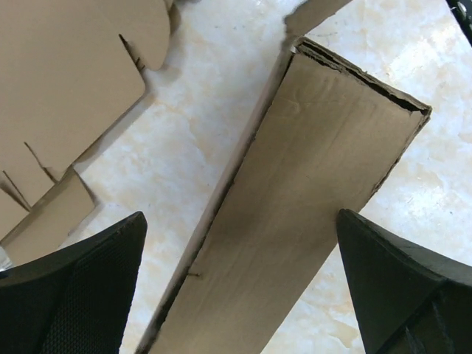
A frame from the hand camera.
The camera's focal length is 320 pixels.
Operator: How far ahead of the fingertips, in the direction they point, is the box at <335, 125> in metres? Format: JSON
Robot: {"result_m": 0.022}
Operator: what's the side-to-side gap from the fingers to the box at <335, 125>
(Unit: metres) Format: JSON Positive means right.
Robot: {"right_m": 0.039}
